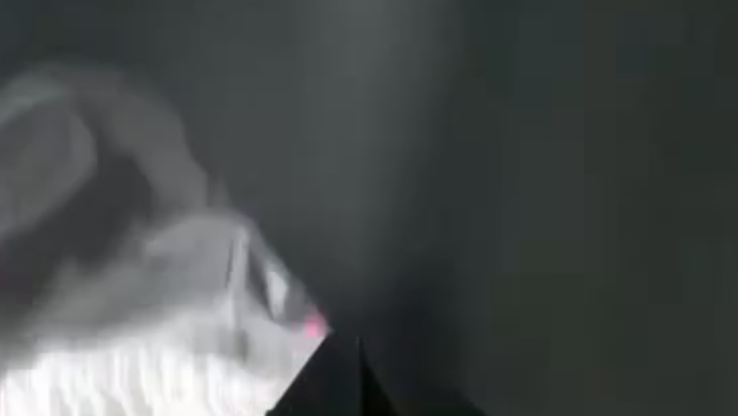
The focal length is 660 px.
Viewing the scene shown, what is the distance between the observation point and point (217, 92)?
0.776 feet

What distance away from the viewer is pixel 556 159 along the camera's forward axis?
0.228 m

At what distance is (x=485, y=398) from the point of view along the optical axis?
0.220m

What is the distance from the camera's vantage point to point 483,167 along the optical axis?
0.229 metres

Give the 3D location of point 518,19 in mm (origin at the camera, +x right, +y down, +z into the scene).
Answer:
(49, -63, 234)

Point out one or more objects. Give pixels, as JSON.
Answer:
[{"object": "clear bin", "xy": [9, 289]}]

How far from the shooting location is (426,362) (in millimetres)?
222

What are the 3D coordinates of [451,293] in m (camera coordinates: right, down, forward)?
(0.027, 0.029, 0.224)

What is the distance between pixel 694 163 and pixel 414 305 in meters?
0.101

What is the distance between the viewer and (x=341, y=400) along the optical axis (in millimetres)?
78

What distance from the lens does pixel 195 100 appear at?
23.7cm

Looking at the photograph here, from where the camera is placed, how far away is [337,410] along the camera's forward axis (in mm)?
75

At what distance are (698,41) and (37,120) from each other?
23.3cm

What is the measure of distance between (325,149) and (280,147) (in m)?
0.016

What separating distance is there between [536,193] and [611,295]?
1.61 inches
